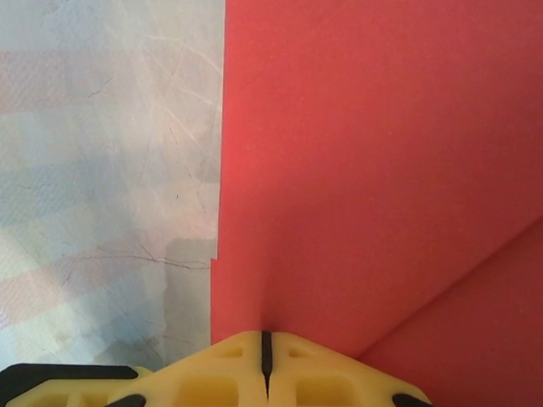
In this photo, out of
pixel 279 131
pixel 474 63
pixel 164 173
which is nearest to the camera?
pixel 474 63

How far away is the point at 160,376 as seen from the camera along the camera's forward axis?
0.225 ft

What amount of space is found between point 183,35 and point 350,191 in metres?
0.051

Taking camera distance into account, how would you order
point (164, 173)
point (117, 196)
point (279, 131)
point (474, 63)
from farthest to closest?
point (117, 196)
point (164, 173)
point (279, 131)
point (474, 63)

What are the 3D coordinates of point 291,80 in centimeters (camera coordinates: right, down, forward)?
(0.4, -2.2, 6.9)

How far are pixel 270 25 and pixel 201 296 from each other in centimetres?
7.3

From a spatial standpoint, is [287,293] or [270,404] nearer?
[270,404]

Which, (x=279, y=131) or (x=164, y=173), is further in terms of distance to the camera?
(x=164, y=173)

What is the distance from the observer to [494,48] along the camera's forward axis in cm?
5.0

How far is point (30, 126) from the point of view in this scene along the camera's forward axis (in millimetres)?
154

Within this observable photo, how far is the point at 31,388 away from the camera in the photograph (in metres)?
0.109

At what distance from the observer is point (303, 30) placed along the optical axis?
65 millimetres

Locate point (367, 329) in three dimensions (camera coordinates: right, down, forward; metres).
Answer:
(0.018, 0.023, 0.072)

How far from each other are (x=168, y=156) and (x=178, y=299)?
45 millimetres

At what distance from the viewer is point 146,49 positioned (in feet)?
0.309

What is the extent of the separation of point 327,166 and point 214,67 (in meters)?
0.034

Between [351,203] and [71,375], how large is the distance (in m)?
0.104

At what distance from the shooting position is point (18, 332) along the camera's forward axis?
0.273m

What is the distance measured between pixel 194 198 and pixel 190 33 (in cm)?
3.8

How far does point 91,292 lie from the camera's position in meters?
0.161

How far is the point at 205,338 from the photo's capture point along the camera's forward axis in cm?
11.3

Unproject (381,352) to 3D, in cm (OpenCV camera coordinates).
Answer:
(2.0, 2.8, 7.2)

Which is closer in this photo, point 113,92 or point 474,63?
point 474,63
